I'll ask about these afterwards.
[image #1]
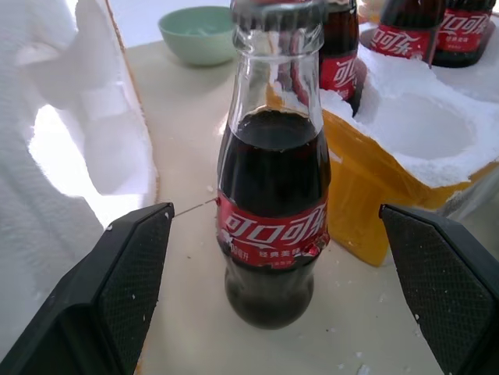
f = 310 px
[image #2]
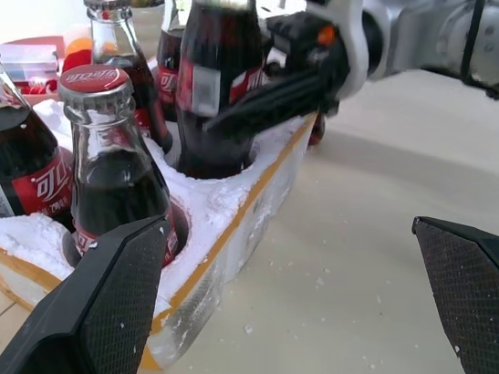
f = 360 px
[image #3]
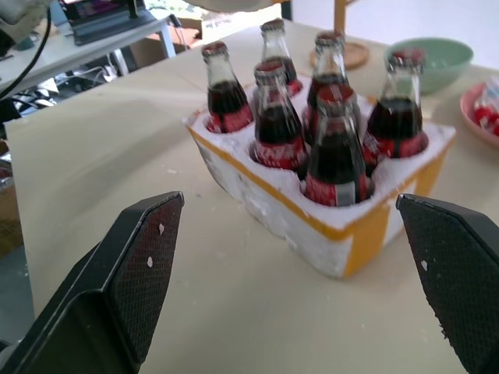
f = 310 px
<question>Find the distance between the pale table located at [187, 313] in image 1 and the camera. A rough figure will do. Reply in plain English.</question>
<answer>It's roughly 20 centimetres from the lens.</answer>
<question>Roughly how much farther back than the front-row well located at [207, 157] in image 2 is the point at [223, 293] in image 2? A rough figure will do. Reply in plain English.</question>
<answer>Depth difference is 4 centimetres.</answer>
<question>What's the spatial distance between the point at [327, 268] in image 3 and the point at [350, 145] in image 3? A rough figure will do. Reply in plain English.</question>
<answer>Just about 13 centimetres.</answer>
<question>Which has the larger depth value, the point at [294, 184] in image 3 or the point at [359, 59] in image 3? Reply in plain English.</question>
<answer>The point at [359, 59] in image 3, by depth.</answer>
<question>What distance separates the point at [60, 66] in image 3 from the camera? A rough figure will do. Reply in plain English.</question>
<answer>Maybe 104 centimetres.</answer>
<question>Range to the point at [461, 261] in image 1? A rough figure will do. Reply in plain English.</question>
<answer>7 centimetres from the camera.</answer>
